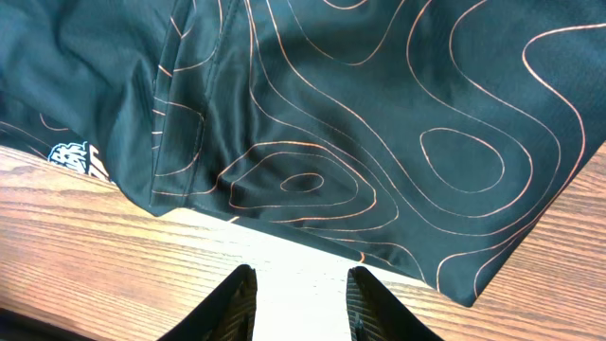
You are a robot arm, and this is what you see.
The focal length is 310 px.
Which of the two, the spot at (352, 183) or the spot at (388, 105), is further from the camera?
[A] the spot at (388, 105)
[B] the spot at (352, 183)
Answer: B
Please verify whether the lens is less than 8 centimeters from the spot at (217, 189).
[A] Yes
[B] No
Answer: B
From this vantage point, how far off is the spot at (394, 173)?
[A] 11.0 centimeters
[B] 4.7 centimeters
[C] 16.8 centimeters
[D] 7.2 centimeters
Answer: C
Looking at this photo, what's the depth of the spot at (539, 155)?
[A] 9.8 centimeters
[B] 22.8 centimeters
[C] 6.4 centimeters
[D] 14.9 centimeters
Answer: D
I'd like to know which is nearer the camera: the spot at (296, 143) or the spot at (423, 273).
[A] the spot at (423, 273)
[B] the spot at (296, 143)
Answer: B
Any idea how far the spot at (539, 155) is from the spot at (296, 143)?
[A] 23.9 centimeters
[B] 47.4 centimeters
[C] 12.0 centimeters
Answer: C
